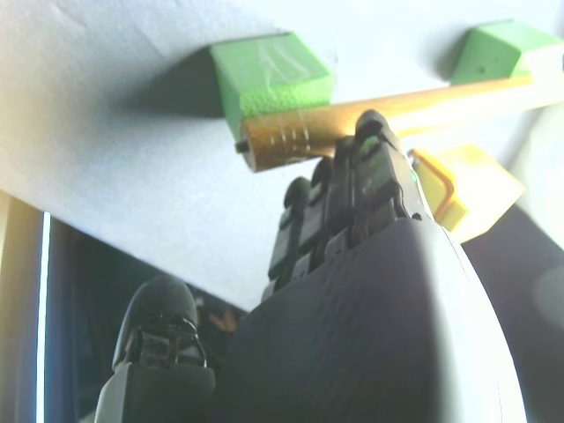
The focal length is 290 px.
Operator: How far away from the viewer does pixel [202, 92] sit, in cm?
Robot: Close to 21 cm.
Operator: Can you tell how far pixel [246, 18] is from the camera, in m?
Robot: I'd estimate 0.19 m.
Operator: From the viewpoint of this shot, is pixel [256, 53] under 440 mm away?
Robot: yes
